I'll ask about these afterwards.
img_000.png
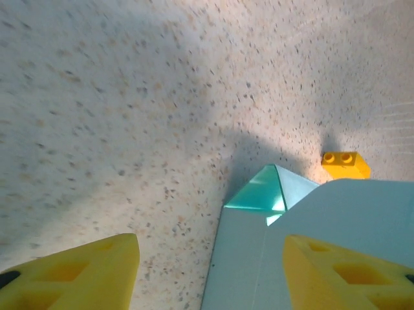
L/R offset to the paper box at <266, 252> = 1 in right.
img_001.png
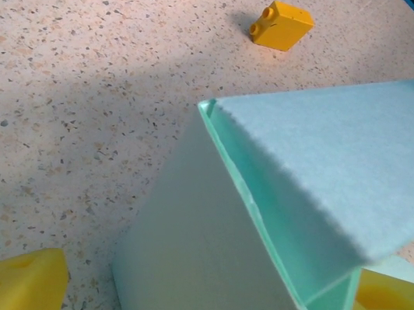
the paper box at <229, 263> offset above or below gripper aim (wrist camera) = 1 in up.
